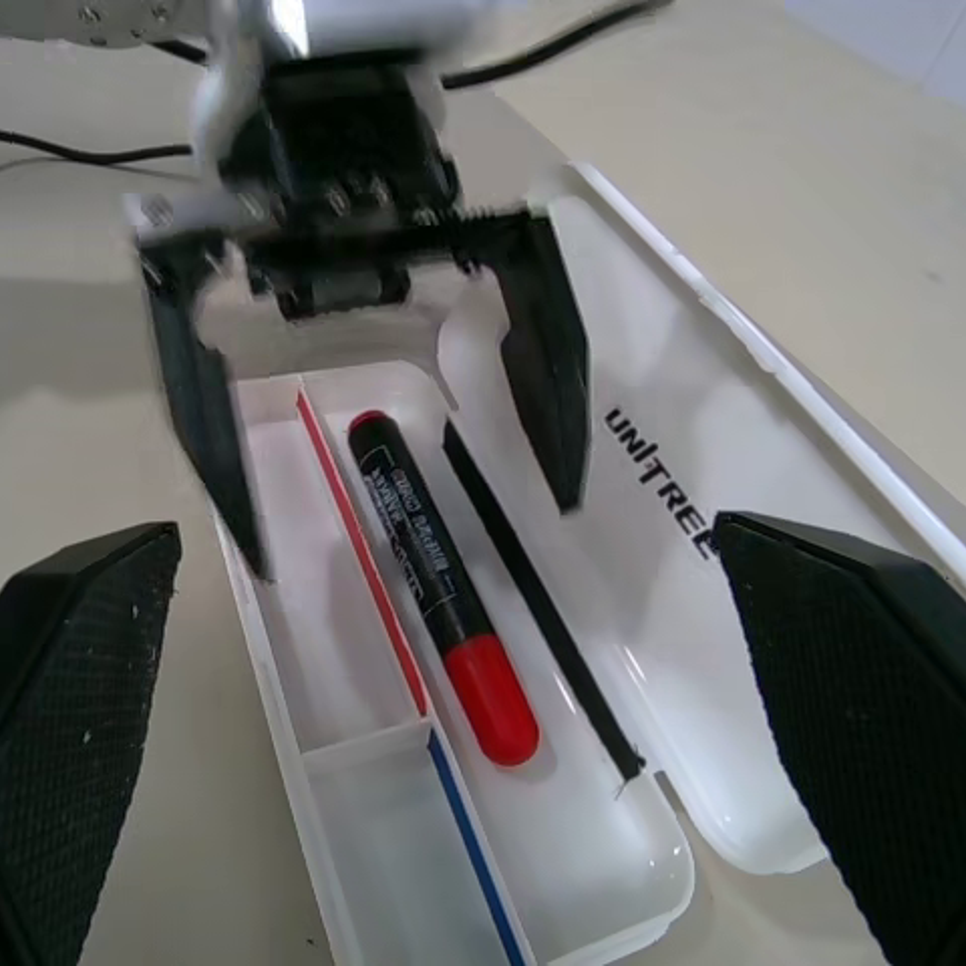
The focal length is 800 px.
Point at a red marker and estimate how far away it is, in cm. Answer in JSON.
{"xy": [471, 653], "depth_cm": 22.4}
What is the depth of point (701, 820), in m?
0.205
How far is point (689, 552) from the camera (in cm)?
21.2
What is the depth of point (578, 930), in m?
0.185
